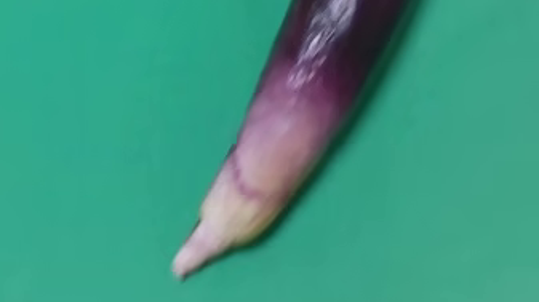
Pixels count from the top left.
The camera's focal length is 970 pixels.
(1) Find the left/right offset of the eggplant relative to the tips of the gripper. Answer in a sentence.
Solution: I need to move sideways to line up with the eggplant, and the move is 0.063 m right.
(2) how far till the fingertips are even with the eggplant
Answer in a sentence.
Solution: The remaining forward travel before the fingers are even with the eggplant is 0.207 m.
